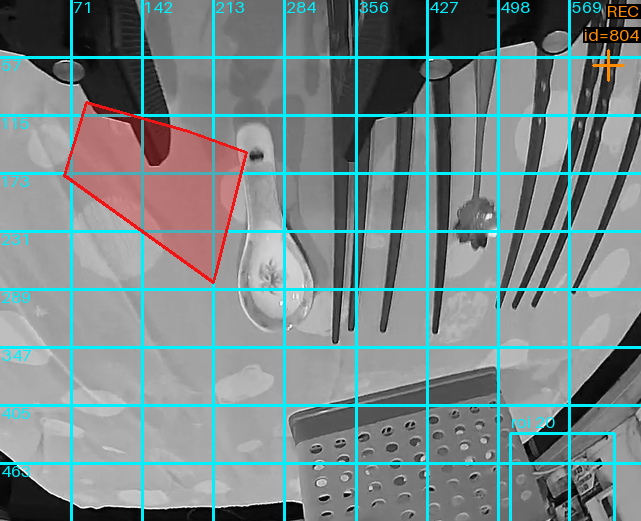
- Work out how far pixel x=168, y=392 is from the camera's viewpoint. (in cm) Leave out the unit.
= 27
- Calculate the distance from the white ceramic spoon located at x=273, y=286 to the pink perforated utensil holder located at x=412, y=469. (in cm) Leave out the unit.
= 18
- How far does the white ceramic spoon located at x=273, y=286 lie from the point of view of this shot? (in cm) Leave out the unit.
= 23
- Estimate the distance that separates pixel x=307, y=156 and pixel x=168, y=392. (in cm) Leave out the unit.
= 19
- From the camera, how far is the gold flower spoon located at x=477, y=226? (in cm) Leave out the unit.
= 22
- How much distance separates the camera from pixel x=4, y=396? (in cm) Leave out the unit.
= 25
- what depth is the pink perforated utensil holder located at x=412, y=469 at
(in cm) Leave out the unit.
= 29
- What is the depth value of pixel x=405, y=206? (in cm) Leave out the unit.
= 21
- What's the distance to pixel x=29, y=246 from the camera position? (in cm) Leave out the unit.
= 17
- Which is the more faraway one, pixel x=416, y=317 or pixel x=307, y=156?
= pixel x=416, y=317
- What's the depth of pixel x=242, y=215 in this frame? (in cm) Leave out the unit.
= 19
